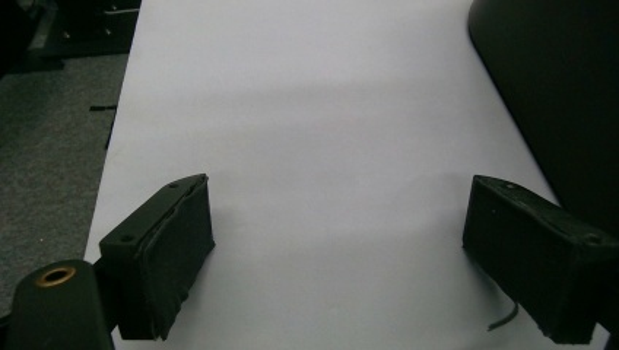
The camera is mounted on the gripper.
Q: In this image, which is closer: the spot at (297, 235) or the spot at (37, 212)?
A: The spot at (297, 235)
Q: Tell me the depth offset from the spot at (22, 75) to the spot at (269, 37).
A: About -86.0 centimetres
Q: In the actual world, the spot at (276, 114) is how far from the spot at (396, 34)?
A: About 9.6 centimetres
